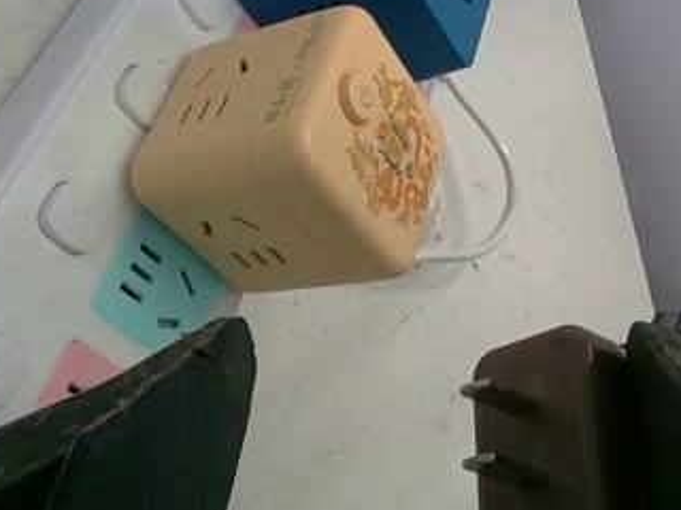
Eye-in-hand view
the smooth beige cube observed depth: 8 in
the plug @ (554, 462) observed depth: 6 in
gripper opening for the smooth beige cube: 3 in
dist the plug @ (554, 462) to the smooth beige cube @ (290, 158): 4 in
